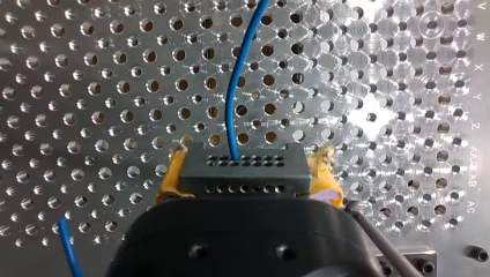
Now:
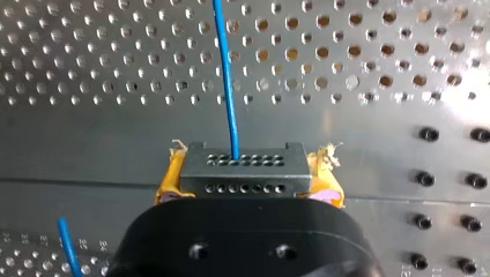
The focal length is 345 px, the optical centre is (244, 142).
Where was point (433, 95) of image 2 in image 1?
hidden
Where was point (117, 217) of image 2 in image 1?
out of view
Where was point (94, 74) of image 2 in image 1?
out of view
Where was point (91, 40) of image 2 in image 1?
out of view
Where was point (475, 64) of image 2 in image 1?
hidden
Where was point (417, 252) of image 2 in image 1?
out of view
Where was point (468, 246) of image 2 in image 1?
out of view
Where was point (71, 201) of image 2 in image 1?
out of view
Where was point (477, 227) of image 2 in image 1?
out of view
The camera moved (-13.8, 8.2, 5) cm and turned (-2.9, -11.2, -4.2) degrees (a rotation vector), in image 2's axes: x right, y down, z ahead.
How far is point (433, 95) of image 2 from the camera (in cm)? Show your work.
Match in image 1: hidden, so can't triangulate
Estimated depth: about 22.2 cm
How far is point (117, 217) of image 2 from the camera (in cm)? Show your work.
Match in image 1: out of view, so can't triangulate
Estimated depth: about 29.0 cm
